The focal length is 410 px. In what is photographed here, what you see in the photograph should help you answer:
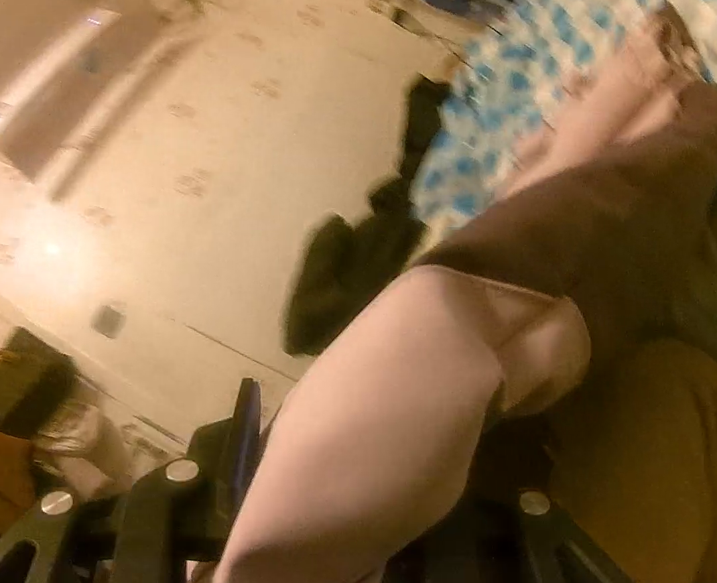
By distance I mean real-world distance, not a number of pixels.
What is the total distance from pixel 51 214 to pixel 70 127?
1.211 feet

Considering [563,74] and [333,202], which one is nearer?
[563,74]

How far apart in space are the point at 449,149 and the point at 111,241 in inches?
42.99

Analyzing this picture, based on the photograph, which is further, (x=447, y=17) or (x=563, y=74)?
(x=447, y=17)

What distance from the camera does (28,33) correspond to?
1162mm

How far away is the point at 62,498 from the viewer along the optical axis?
0.063m

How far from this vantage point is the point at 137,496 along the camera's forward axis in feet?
0.222

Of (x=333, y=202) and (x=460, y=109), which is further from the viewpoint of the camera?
(x=333, y=202)

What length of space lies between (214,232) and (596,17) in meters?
1.210

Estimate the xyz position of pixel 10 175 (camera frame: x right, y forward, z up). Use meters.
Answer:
(-1.374, 1.168, 0.484)

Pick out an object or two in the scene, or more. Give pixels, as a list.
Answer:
- pink garment (393, 380)

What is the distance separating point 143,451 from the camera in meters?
0.996

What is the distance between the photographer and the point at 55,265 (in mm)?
1117

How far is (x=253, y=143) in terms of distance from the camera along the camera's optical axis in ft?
4.572

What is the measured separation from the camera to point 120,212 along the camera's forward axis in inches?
48.22

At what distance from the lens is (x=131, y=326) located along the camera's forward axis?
3.643ft

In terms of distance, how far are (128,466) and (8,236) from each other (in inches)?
37.99

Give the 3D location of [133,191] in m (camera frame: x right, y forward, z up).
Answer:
(-0.774, 1.257, 0.357)
